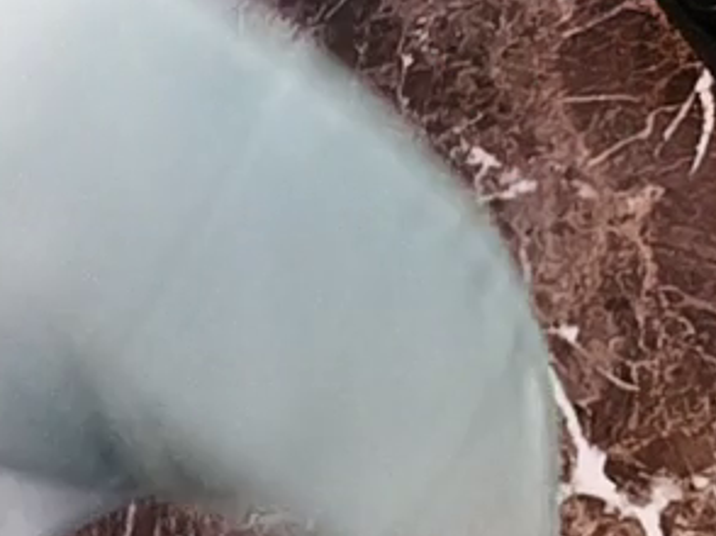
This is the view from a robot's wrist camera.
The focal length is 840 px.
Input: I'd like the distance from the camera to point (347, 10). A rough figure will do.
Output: roughly 20 inches
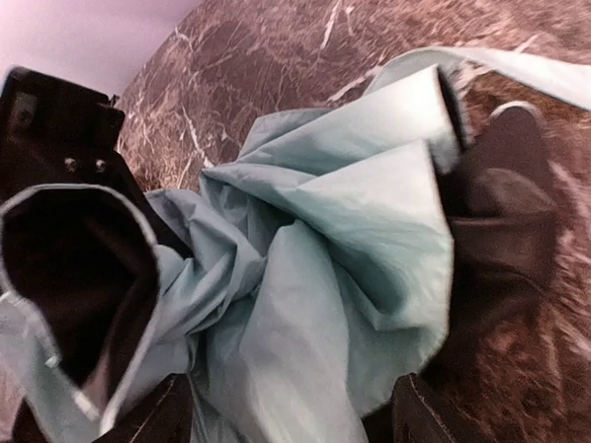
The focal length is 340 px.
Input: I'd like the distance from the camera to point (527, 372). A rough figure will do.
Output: roughly 4 inches
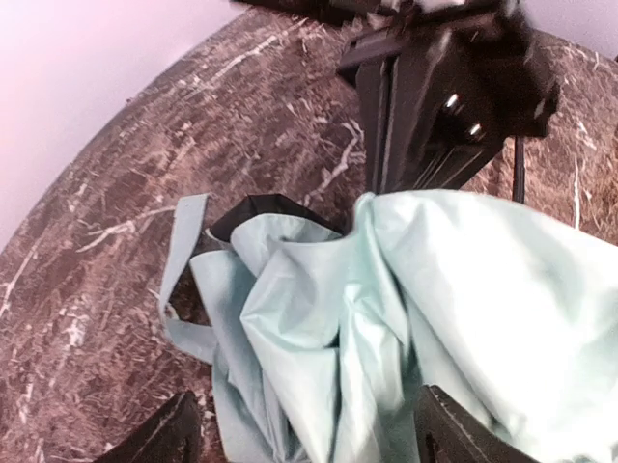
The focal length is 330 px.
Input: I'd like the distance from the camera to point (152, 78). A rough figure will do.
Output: roughly 19 inches
